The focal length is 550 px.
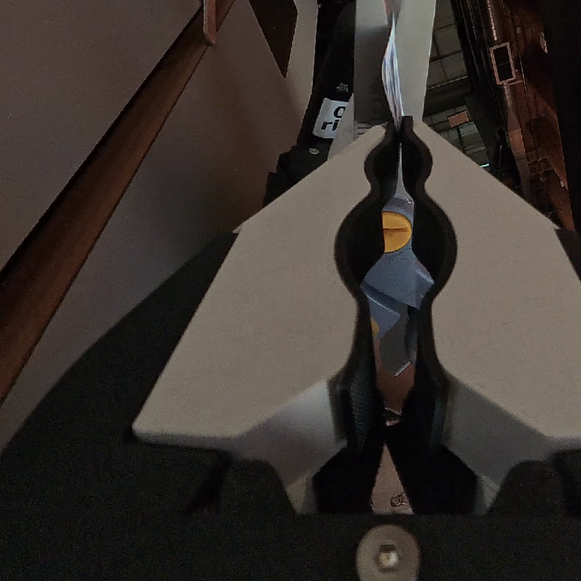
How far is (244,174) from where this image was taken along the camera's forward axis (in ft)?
1.17

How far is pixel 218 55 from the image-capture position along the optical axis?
365mm

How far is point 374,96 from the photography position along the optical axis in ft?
0.48

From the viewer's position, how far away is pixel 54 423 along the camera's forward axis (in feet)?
0.26

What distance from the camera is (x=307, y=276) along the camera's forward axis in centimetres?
8.9

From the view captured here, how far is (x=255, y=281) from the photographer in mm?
90

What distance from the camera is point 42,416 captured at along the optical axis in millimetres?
79

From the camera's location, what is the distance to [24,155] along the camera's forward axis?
18.1cm

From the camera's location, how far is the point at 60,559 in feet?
0.22

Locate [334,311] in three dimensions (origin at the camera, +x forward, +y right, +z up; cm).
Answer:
(8.3, 0.7, -0.2)
